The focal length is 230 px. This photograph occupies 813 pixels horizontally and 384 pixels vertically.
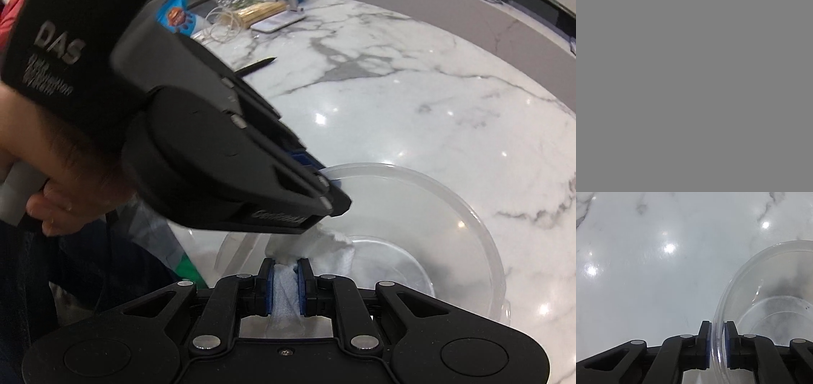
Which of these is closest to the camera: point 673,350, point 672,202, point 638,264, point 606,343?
point 673,350

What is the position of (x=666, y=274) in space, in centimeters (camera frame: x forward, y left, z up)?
(23.0, 2.8, 1.3)

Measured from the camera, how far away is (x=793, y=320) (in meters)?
0.210

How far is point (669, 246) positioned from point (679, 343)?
15.9 centimetres

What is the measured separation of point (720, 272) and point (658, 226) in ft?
0.307

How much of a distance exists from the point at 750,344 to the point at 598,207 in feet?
0.870

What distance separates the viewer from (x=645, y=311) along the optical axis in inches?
8.36

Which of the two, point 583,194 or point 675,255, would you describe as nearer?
point 675,255

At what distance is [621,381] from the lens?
0.069m

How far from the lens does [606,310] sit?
21.2cm

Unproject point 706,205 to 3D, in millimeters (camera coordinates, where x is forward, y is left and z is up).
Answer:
(274, -14, 105)

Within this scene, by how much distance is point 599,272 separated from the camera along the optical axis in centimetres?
23.0

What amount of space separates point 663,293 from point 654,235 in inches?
2.89

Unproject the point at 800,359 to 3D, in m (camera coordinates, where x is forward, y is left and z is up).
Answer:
(0.079, -0.041, -0.029)

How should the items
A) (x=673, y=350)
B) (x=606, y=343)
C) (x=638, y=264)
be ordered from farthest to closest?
(x=638, y=264) > (x=606, y=343) > (x=673, y=350)

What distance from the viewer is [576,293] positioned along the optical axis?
0.716ft

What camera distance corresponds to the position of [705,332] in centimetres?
12.6

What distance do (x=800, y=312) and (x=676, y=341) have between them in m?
0.156

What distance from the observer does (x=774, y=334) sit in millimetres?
206

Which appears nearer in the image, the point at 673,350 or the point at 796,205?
the point at 673,350

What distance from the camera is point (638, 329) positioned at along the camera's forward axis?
0.205m

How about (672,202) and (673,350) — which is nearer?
(673,350)

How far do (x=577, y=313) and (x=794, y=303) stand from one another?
8.73 inches
